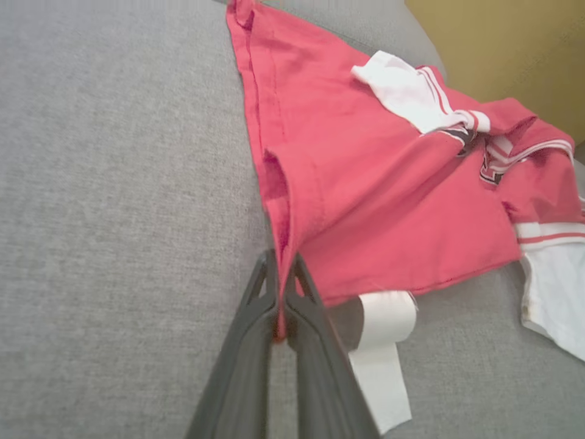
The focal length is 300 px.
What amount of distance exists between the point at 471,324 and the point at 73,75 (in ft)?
0.84

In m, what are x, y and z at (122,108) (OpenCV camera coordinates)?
(-0.088, -0.057, 0.151)

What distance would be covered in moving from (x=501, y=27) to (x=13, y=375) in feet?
2.63

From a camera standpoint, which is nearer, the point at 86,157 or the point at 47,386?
the point at 47,386

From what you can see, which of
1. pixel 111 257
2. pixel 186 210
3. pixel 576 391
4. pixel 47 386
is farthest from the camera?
pixel 576 391

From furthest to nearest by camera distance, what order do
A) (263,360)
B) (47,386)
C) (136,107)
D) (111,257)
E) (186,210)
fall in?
(136,107), (186,210), (111,257), (47,386), (263,360)

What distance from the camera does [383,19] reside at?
0.55 metres

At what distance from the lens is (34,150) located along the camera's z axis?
121 mm

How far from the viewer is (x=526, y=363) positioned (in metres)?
0.17

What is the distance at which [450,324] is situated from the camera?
160 mm

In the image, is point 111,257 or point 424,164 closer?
point 111,257

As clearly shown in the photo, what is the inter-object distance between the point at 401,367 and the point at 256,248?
0.286ft

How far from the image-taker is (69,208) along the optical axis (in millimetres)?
114

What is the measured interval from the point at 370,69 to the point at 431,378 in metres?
0.25

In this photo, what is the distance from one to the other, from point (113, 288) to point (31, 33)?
164mm

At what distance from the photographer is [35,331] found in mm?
90

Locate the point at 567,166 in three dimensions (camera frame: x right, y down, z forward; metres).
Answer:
(0.208, -0.041, 0.228)

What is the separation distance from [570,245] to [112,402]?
0.32m

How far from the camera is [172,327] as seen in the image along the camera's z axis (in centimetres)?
10.7

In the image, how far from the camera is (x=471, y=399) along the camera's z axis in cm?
14.4

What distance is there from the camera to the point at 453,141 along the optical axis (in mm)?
220

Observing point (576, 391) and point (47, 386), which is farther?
point (576, 391)

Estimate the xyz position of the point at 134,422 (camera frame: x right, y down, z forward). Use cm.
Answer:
(-5.1, 6.6, 9.0)
